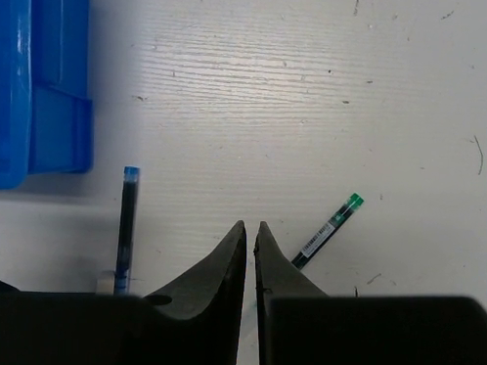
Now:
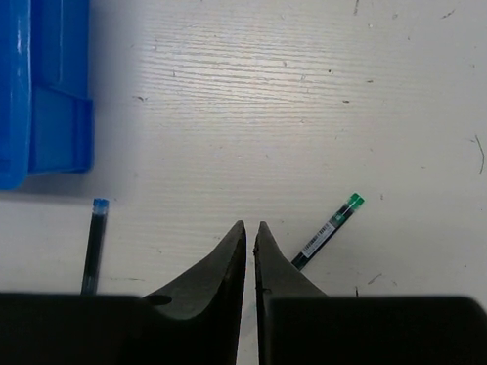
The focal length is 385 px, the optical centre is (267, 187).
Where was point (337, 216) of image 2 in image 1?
[337, 216]
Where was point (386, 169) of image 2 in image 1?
[386, 169]
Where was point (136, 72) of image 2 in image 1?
[136, 72]
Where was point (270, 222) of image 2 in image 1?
[270, 222]
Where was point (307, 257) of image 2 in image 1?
[307, 257]
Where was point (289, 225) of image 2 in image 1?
[289, 225]
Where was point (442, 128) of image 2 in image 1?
[441, 129]
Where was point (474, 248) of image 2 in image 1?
[473, 248]
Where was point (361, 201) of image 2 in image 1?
[360, 201]
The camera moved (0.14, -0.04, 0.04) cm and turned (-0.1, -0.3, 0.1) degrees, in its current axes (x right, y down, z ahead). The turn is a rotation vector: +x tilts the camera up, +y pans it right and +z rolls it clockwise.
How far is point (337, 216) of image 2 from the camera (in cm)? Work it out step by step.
Match in image 1: (337, 216)
Lens distortion: small
Without the rotation = (337, 216) rotated by (0.1, 0.3, -0.1) degrees = (339, 215)
Disparity in x = 339 − 337 = 2 px, too small to triangulate
Depth by eye ≈ 27.6 cm
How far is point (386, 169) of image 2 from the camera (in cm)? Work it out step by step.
Match in image 1: (386, 169)
Lens distortion: small
Without the rotation = (386, 169) rotated by (0.1, 0.3, -0.1) degrees = (388, 168)
Disparity in x = 388 − 386 = 2 px, too small to triangulate
Depth by eye ≈ 27.9 cm
